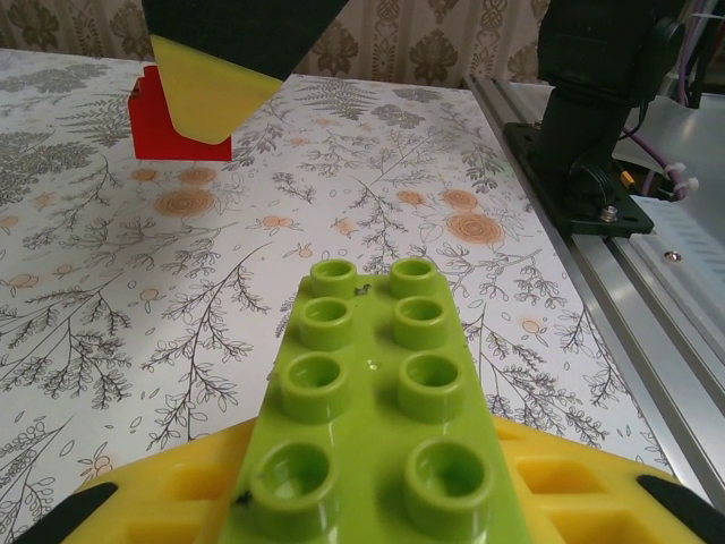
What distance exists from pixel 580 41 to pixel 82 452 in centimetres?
36.9

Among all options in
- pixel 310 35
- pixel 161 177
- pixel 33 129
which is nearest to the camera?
pixel 310 35

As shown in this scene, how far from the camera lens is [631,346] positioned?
229 mm

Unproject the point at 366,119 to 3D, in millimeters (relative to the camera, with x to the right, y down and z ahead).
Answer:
(0, -160, 462)

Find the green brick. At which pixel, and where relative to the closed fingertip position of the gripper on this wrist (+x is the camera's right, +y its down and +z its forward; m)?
(374, 385), offset (-0.001, -0.017, -0.024)

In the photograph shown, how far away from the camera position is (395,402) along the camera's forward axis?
0.218ft

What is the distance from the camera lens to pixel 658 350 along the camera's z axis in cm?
22.8

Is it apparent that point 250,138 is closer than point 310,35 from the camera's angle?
No

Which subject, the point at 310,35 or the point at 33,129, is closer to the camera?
the point at 310,35

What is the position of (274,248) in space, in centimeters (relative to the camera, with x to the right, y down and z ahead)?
(-5.6, -1.5, 27.2)

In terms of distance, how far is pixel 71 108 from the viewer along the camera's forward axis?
426mm

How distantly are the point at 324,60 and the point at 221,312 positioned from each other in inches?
20.41

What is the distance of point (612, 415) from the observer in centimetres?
19.4

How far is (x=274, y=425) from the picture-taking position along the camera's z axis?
6.3 cm

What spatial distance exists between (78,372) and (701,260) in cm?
37.3

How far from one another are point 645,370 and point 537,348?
53 mm

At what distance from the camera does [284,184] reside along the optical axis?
0.337 metres

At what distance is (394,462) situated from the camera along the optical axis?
5.8 centimetres
